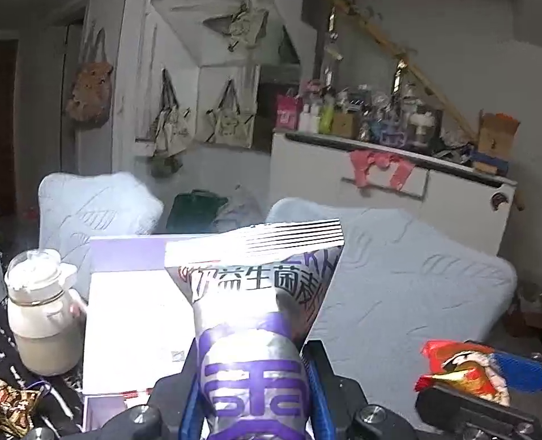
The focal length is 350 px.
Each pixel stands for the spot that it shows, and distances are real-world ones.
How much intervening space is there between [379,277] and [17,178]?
3865mm

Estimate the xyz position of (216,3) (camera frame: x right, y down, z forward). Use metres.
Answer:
(-0.355, -1.527, 2.063)

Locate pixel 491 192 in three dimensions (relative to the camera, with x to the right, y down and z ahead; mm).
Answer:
(926, -139, 1246)

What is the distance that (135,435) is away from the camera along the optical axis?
64mm

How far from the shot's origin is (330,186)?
162.2 centimetres

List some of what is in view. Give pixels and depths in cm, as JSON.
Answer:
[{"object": "cream kettle", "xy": [43, 317], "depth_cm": 33.7}, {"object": "white box", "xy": [136, 323], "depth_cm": 39.9}]

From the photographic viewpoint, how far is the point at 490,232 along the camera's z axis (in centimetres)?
127.8

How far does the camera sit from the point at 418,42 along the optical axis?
5.522ft

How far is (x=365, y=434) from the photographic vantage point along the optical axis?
0.226 feet

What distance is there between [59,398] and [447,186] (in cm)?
148.1

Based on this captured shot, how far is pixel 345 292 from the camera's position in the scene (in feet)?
1.90

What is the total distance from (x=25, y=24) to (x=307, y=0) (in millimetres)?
2798

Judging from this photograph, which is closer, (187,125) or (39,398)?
(39,398)

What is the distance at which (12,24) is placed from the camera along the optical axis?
230.7 cm

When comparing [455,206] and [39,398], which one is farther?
[455,206]

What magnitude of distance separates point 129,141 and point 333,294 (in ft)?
5.41

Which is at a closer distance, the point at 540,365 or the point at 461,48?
the point at 540,365

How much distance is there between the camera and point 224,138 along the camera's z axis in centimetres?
245.3
